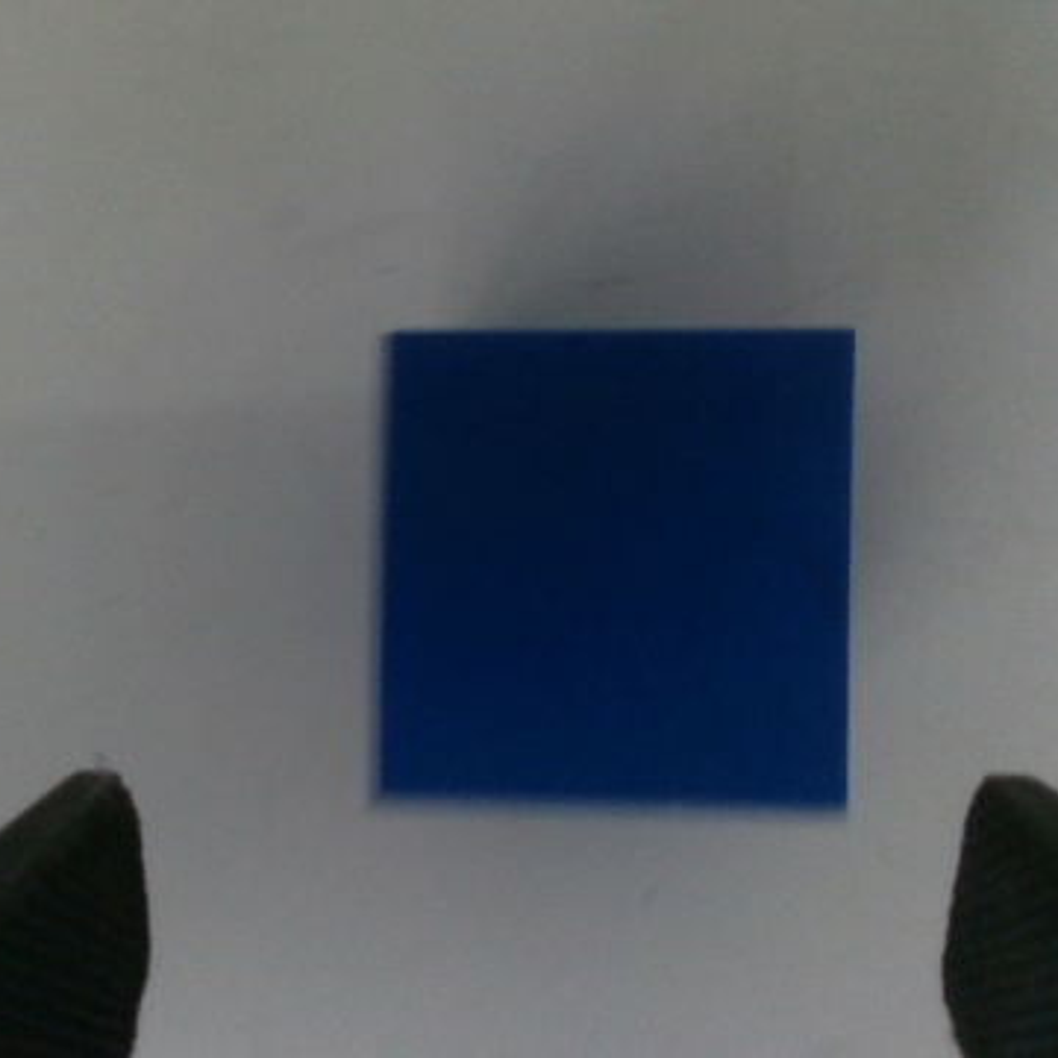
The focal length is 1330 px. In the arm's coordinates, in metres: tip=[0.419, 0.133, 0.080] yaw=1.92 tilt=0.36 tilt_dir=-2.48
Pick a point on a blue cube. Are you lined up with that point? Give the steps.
Blue cube: at (618, 527)
Going straight down, the gripper lands at: (562, 803)
Error right in the picture ≈ 0.006 m
Error up in the picture ≈ 0.032 m
Picture right, in the arm's axes = (cos(yaw), sin(yaw)) = (cos(1.92), sin(1.92)) = (-0.342, 0.940)
Picture up, in the arm's axes = (-sin(yaw), cos(yaw)) = (-0.940, -0.342)
Move = error right × picture right + error up × picture up = 0.006 × (-0.342, 0.940) + 0.032 × (-0.940, -0.342) = (-0.032, -0.005) m
New position = tip + move = (0.419, 0.133) + (-0.032, -0.005) = (0.387, 0.128) m
Distance to move = √((-0.032)² + (-0.005)²) = 0.032 m
Lined up (within 0.02 m)? 0.032 ≥ 0.02, so no
